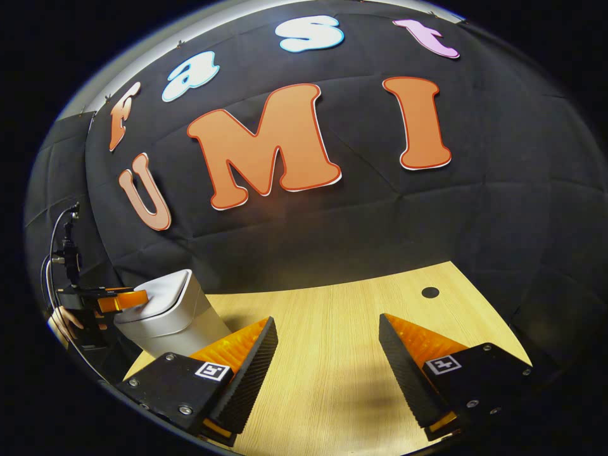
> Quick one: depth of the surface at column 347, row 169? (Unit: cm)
48.2
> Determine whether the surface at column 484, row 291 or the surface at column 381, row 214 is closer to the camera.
surface at column 381, row 214
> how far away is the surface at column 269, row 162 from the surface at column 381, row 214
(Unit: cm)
33.6
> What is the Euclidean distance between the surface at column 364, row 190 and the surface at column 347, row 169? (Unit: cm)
7.6
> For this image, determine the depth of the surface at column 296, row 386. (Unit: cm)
33.5
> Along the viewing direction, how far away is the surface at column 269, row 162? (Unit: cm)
48.6
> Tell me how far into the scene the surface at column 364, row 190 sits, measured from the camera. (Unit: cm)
50.3
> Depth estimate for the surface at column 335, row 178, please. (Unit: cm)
49.3
